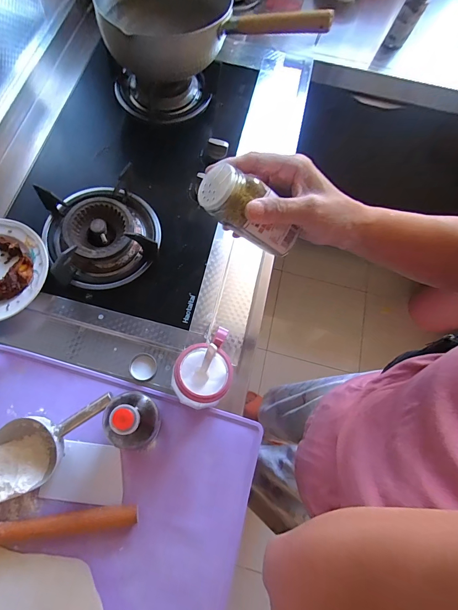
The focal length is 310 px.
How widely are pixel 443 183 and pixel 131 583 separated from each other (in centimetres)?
130.1

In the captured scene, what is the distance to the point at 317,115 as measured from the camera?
98.1cm

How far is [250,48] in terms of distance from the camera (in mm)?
799

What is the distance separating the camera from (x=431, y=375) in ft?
0.99

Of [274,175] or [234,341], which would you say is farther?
[234,341]

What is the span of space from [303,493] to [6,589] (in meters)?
0.42

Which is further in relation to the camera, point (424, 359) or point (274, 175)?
point (424, 359)

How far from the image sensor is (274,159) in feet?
0.95

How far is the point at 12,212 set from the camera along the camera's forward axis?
2.926 ft

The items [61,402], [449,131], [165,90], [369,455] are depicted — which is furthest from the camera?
[449,131]

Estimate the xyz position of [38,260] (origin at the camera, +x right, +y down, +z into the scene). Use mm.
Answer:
(-331, -75, 485)

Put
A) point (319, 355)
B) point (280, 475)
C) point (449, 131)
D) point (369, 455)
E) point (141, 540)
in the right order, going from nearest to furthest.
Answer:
point (369, 455), point (141, 540), point (280, 475), point (449, 131), point (319, 355)

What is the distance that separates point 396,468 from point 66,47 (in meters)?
1.10

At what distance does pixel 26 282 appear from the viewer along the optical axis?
466mm

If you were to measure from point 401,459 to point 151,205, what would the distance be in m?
0.53

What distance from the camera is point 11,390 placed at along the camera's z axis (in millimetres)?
429

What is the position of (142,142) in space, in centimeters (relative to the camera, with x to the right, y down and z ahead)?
(-20.9, -36.4, 69.6)

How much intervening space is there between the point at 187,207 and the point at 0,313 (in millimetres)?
381

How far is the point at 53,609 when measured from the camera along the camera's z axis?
1.139ft

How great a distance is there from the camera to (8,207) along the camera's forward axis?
0.87 metres

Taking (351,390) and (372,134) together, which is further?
(372,134)

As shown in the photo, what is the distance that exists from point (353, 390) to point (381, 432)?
13.6 cm

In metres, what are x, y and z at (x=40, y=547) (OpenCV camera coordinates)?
(-0.260, 0.331, 0.365)
